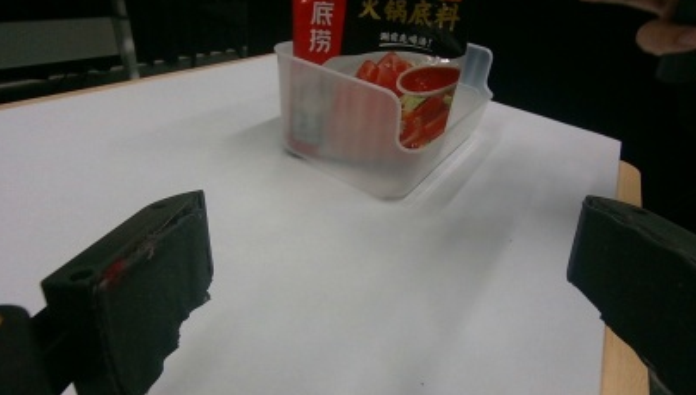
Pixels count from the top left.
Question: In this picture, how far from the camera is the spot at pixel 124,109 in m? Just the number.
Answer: 0.382

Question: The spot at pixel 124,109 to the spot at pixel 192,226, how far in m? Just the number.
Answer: 0.366

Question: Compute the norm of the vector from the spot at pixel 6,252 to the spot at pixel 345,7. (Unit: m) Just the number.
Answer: 0.272

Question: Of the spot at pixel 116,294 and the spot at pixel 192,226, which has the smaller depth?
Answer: spot at pixel 116,294

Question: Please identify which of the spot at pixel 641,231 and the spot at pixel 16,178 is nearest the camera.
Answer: spot at pixel 641,231

